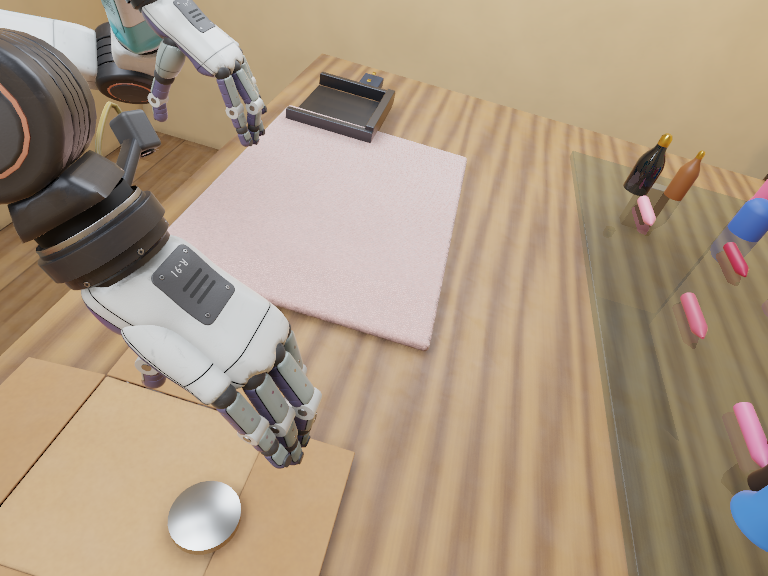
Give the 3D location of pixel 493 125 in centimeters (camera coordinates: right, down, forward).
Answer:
(29.7, -44.1, 137.2)

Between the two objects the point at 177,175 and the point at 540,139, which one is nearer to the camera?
the point at 540,139

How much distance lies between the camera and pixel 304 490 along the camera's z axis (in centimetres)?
52.9

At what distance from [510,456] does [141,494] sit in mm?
417

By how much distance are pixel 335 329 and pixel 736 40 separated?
1811 millimetres

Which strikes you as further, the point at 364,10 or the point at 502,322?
the point at 364,10

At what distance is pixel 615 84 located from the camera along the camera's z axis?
1.85m

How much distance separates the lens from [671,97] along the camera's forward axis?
72.45 inches

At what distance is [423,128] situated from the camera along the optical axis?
50.00 inches

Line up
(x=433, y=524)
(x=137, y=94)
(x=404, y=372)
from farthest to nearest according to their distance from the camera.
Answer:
1. (x=137, y=94)
2. (x=404, y=372)
3. (x=433, y=524)

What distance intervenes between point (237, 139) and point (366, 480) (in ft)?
2.52

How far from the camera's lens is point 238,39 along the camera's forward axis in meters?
2.04

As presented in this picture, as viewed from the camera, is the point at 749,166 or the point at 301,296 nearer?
the point at 301,296

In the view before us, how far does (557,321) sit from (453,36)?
4.685 ft

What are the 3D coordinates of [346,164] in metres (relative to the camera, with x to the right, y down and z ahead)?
(-0.077, -0.254, 1.038)

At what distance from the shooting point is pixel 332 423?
2.007ft

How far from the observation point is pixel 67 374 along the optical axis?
22.73 inches

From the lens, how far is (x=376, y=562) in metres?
0.51

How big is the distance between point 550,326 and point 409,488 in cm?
38.3

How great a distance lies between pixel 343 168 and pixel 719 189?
3.417 feet

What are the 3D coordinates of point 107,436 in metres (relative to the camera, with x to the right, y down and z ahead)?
(-0.291, 0.156, 0.532)

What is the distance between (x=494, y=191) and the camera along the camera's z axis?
1.11 m

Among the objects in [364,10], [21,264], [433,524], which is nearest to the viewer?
[433,524]
